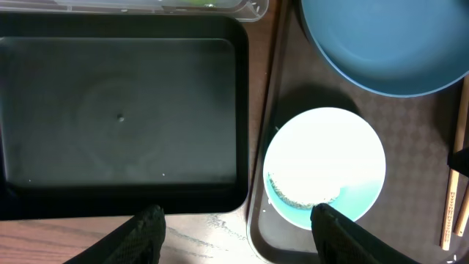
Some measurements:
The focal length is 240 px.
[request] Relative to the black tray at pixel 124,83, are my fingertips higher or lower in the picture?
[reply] Lower.
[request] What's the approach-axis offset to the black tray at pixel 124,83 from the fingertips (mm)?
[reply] 179 mm.
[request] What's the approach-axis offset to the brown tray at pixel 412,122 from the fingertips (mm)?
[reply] 185 mm.
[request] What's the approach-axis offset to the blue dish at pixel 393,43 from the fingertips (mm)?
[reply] 212 mm.
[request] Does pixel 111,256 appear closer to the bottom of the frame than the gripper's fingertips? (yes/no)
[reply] Yes.
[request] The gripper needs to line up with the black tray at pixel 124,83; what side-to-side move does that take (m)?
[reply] 0.119 m to the left.
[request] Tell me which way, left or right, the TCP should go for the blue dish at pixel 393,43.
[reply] Right.
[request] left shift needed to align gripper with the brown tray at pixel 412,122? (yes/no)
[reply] No.
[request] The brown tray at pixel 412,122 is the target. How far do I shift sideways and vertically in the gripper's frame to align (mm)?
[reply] 208 mm to the right and 39 mm down.
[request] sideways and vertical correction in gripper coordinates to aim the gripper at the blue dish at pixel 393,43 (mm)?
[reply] 177 mm to the right and 45 mm up.
